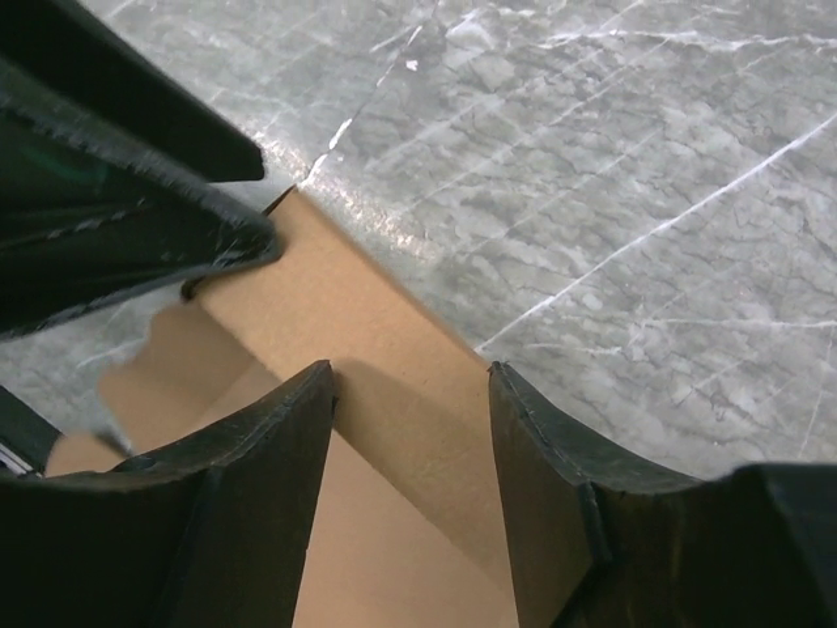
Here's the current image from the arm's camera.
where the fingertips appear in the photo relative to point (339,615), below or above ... above
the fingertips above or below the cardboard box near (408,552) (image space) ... above
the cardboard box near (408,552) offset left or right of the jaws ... 0.4 cm left
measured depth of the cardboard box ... 24.1 cm
